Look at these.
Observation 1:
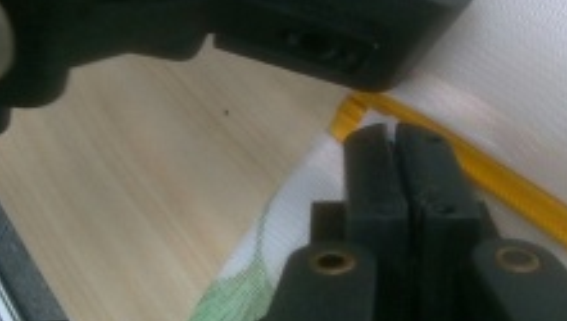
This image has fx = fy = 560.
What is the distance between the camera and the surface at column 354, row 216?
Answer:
Looks like 8.4 cm.
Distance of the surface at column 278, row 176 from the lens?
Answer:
Depth: 13.3 cm.
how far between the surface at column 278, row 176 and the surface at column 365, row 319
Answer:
Roughly 6.8 cm.
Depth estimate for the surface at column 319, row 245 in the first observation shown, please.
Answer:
I'd say 8.2 cm.
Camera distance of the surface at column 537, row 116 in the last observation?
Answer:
Somewhere near 9.7 cm.
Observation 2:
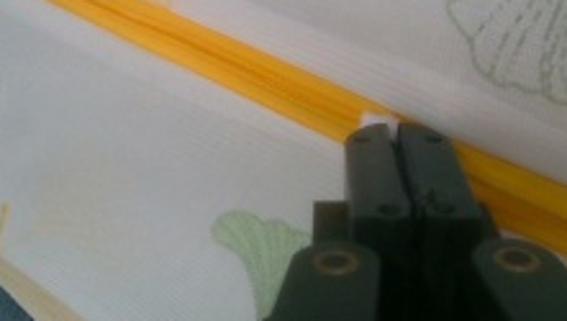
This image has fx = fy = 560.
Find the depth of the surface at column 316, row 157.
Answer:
The surface at column 316, row 157 sits about 12.2 cm away.
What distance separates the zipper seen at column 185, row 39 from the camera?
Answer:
It's 15.7 cm away.
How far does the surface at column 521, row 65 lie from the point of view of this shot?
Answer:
About 10.6 cm.
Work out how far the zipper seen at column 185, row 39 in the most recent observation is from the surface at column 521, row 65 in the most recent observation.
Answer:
Approximately 9.1 cm.
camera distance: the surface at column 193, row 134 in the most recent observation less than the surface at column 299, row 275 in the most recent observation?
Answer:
nope
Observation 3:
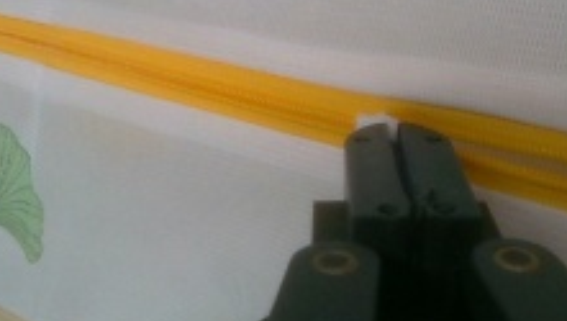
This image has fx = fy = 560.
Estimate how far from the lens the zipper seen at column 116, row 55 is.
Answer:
The camera is 17.4 cm from the zipper seen at column 116, row 55.
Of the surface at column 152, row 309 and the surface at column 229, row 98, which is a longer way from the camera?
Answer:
Probably the surface at column 152, row 309.
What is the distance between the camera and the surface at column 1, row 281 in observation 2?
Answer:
18.8 cm.
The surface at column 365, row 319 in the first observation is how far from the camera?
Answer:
6.7 cm from the camera.
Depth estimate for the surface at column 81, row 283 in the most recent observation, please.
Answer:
Close to 19.1 cm.
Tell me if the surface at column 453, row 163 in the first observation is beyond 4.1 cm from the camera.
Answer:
yep
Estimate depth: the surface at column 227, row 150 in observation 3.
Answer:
About 14.9 cm from the camera.
